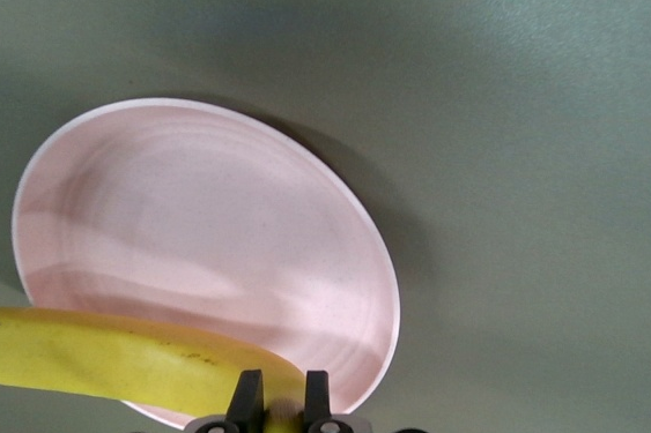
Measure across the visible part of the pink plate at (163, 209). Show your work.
Physical span ≈ 18.2 cm
Edges: (25, 169), (398, 302)
Span in pixels = √((398 − 25)² + (302 − 169)²) = 396 px
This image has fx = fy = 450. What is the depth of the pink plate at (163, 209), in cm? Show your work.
Distance = focal length × physical span / span in pixels = 450 × 18.2 / 396 = 20.7 cm
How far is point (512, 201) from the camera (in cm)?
18.9
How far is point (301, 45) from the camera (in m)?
0.18
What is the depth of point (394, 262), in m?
0.21
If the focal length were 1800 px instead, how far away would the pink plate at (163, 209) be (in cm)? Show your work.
Distance = focal length × physical span / span in pixels = 1800 × 18.2 / 396 = 82.7 cm
